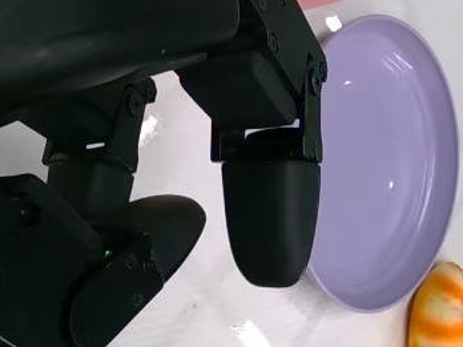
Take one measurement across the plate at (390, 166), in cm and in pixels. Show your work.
Actual size ≈ 20.5 cm
Edges: (376, 310), (397, 21)
Size in the image = √((397 - 376)² + (310 - 21)²) = 290 px
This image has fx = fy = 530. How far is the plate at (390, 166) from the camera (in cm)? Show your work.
Distance from the camera = focal length · actual size / size in the image = 530 · 20.5 / 290 = 37.5 cm
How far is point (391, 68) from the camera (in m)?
0.390
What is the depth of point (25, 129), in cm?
21.8
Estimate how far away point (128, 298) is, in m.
0.100
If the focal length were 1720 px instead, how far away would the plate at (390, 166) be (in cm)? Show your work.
Distance from the camera = focal length · actual size / size in the image = 1720 · 20.5 / 290 = 121.6 cm
